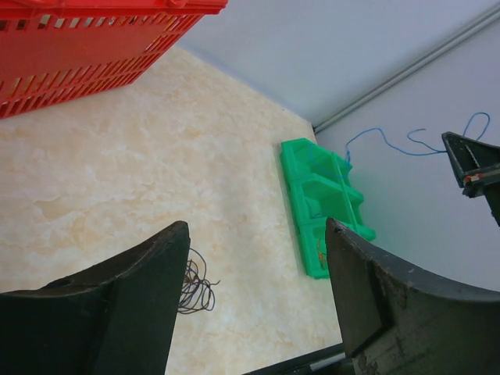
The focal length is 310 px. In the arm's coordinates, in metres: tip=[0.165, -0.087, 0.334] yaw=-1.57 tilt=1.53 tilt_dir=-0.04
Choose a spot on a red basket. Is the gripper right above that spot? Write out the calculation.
Red basket: pixel (68, 50)
Spot straight below the gripper: (56, 330)
Gap right in the image ≈ -0.121 m (as if seen from straight overhead; perspective puts the point's pixel right of the landing spot)
Gap up in the image ≈ 0.235 m
Image right, in the arm's axes = (cos(yaw), sin(yaw)) = (cos(-1.57), sin(-1.57)) = (0.001, -1.000)
Image up, in the arm's axes = (-sin(yaw), cos(yaw)) = (1.000, 0.001)
Move = gap right × image right + gap up × image up = -0.121 × (0.001, -1.000) + 0.235 × (1.000, 0.001) = (0.235, 0.121) m
Target = tip + move = (0.165, -0.087) + (0.235, 0.121) = (0.400, 0.034) m
Length of the move = √(0.235² + 0.121²) = 0.264 m
Lined up (within 0.02 m)? 0.264 ≥ 0.02, so no
